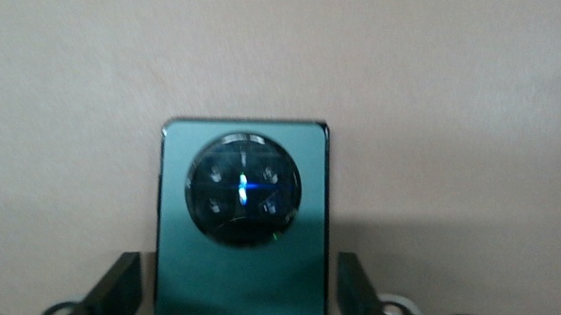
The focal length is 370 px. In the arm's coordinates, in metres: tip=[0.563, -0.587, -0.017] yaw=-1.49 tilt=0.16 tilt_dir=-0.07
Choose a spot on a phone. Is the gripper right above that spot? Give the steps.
Phone: pixel (241, 272)
Spot straight below the gripper: (239, 263)
Gap right in the picture ≈ 0.003 m
Gap up in the picture ≈ 0.007 m (as if seen from straight overhead; perspective puts the point's pixel below the landing spot)
Picture right, in the arm's axes = (cos(yaw), sin(yaw)) = (cos(-1.49), sin(-1.49)) = (0.081, -0.997)
Picture up, in the arm's axes = (-sin(yaw), cos(yaw)) = (0.997, 0.081)
Move = gap right × picture right + gap up × picture up = 0.003 × (0.081, -0.997) + 0.007 × (0.997, 0.081) = (0.007, -0.002) m
Target = tip + move = (0.563, -0.587) + (0.007, -0.002) = (0.570, -0.589) m
Length of the move = √(0.007² + (-0.002)²) = 0.007 m
Lined up (within 0.02 m)? 0.007 < 0.02, so yes
